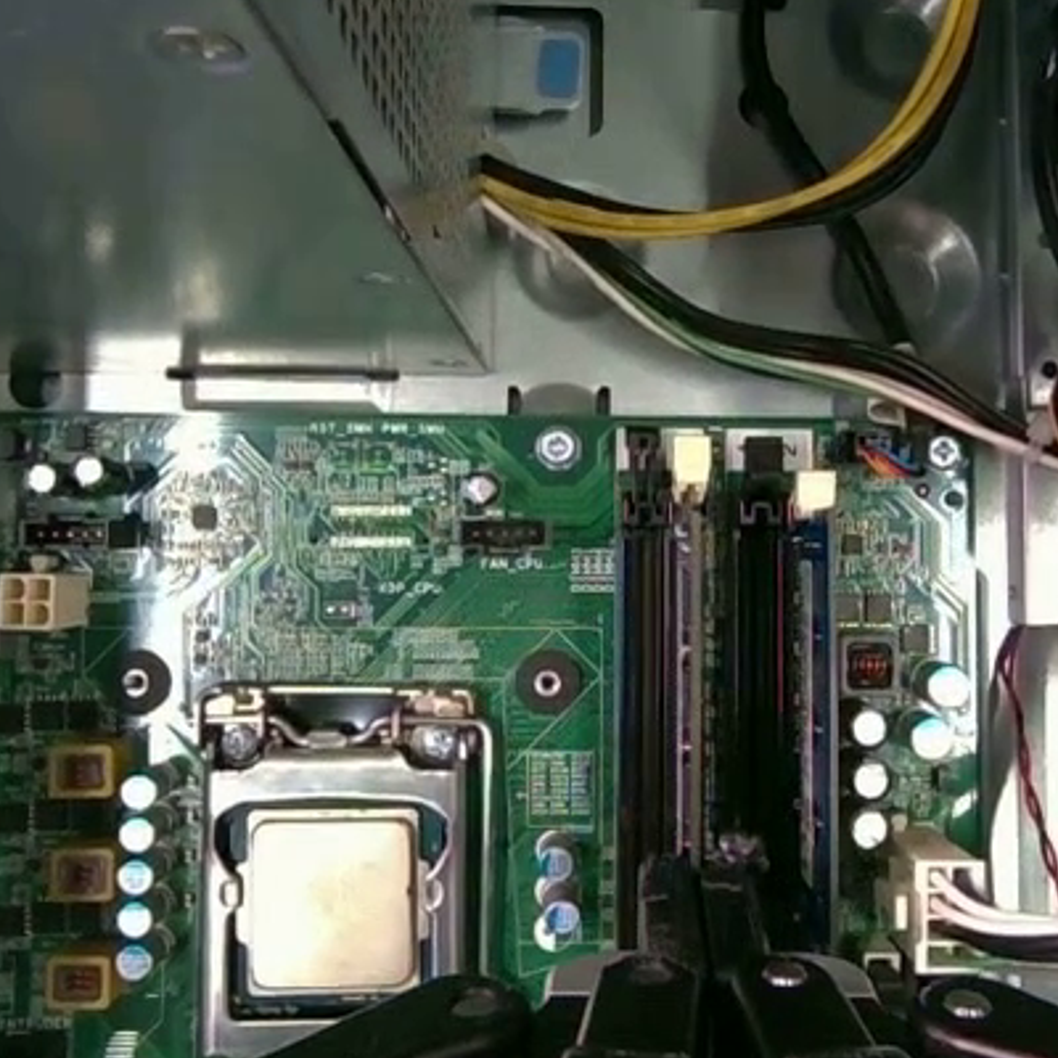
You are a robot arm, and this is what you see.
If a grasp were aimed at the exact centre of this view, on which side of the gripper would the square silver processor socket be, right or left?
Left

If the photo were rotated 360 degrees, which side would the square silver processor socket end up on, right or left?
Left

